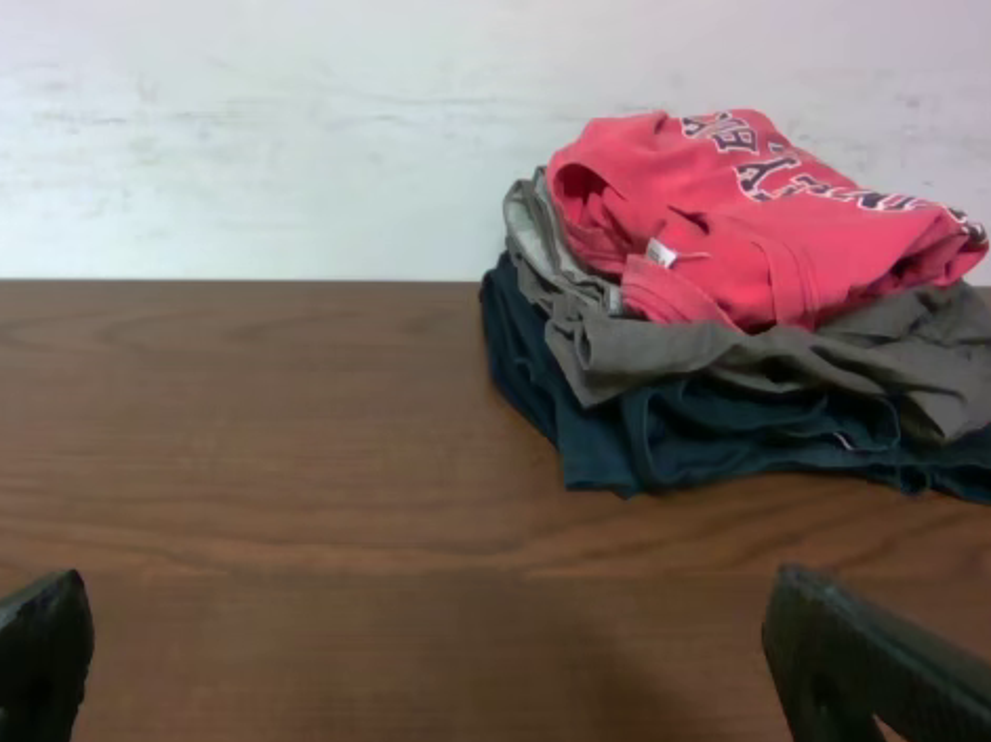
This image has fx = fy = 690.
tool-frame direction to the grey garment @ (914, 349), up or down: down
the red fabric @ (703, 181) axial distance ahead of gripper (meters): 0.35
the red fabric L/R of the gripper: right
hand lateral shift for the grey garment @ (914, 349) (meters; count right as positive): 0.25
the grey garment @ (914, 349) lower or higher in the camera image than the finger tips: higher
